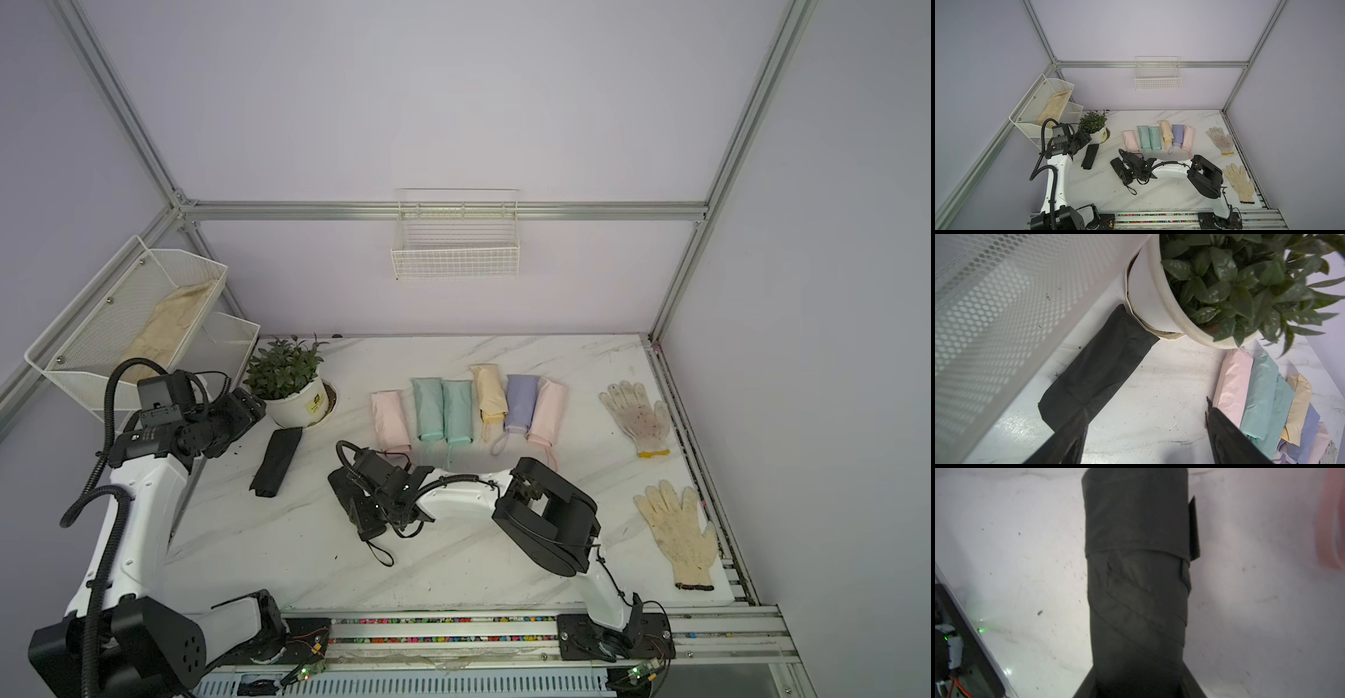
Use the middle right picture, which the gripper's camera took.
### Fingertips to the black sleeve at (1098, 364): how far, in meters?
0.116 m

